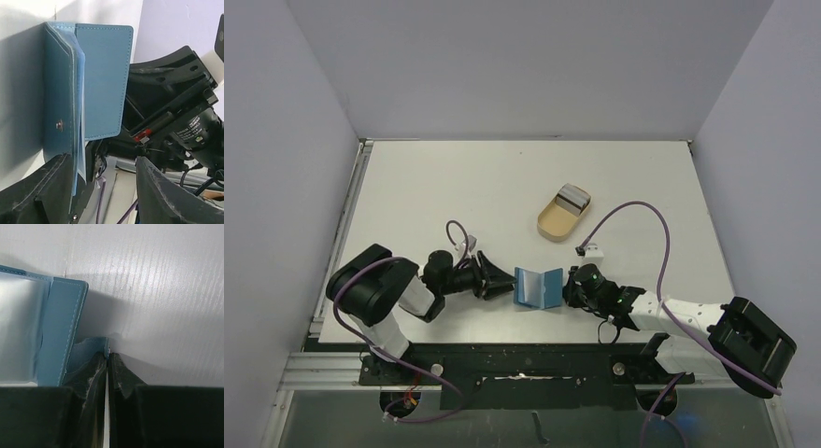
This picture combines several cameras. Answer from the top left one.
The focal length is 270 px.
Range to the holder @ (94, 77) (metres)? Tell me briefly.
The range from the camera to the holder @ (94, 77) is 0.22 metres.

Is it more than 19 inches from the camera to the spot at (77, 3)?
no

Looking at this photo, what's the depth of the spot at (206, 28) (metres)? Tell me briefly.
From the lens, the spot at (206, 28) is about 0.69 metres away.

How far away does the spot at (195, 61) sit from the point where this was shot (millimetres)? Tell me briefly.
Looking through the camera, the spot at (195, 61) is about 271 millimetres away.

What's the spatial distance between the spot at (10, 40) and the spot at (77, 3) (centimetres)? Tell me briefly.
Measured in 3D, the distance from the spot at (10, 40) to the spot at (77, 3) is 11 centimetres.

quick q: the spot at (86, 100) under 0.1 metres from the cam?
no

